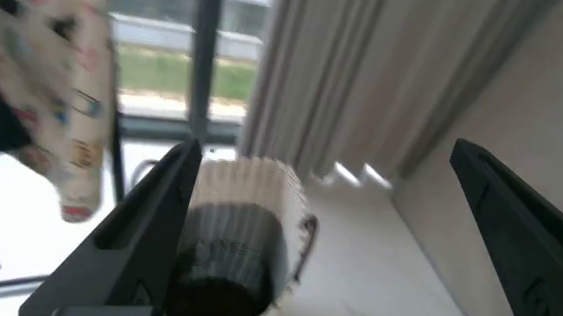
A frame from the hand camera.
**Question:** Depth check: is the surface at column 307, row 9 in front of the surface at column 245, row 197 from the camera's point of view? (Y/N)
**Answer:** N

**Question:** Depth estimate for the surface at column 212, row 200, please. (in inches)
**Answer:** ~36.4 in

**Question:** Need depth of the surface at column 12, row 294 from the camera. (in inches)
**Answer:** ~38.9 in

